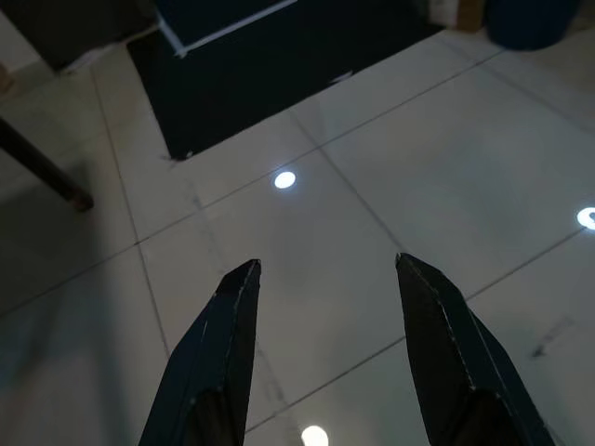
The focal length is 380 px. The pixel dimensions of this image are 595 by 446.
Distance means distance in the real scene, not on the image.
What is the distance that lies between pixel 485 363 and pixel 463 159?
96.5 centimetres

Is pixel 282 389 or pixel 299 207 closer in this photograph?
pixel 282 389

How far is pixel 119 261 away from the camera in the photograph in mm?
999

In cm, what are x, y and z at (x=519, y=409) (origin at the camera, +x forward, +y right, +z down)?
(6.4, 3.6, 3.1)

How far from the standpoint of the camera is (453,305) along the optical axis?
0.082m

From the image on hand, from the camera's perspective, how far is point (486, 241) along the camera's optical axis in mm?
826

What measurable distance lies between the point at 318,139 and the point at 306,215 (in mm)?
260

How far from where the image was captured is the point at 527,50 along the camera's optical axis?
111.8 cm

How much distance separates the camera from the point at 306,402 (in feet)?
2.368

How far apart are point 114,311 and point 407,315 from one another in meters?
0.965

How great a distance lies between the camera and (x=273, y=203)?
994 millimetres

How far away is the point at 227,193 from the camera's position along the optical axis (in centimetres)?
104.6

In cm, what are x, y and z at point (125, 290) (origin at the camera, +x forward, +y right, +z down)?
(94.4, -44.0, 16.2)

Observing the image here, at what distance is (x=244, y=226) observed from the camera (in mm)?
972

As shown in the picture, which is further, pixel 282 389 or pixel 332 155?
pixel 332 155

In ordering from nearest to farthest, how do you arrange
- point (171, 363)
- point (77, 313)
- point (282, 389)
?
point (171, 363) → point (282, 389) → point (77, 313)

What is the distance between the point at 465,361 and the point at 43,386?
42.01 inches

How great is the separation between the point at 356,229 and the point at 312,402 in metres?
0.384

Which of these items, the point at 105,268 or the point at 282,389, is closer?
the point at 282,389

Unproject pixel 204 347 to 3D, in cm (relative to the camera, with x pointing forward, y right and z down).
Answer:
(7.4, -1.9, 2.4)

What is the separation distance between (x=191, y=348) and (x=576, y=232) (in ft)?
3.087

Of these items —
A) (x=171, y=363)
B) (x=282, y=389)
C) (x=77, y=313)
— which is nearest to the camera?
(x=171, y=363)

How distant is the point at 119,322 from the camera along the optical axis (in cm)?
89.7
